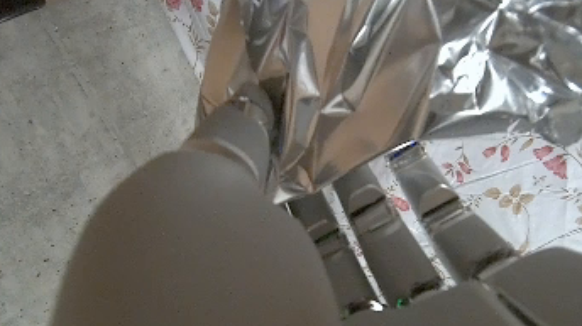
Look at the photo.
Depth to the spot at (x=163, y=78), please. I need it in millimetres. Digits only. 987
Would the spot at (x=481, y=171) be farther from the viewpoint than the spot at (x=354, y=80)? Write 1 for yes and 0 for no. 1
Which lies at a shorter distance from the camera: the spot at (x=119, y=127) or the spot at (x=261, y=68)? spot at (x=261, y=68)
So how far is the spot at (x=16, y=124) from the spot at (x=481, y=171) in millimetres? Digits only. 853
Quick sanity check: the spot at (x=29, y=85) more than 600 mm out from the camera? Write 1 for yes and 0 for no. 1
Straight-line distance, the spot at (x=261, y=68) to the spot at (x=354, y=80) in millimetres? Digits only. 28
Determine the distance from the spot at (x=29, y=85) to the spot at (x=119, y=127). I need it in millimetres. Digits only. 180
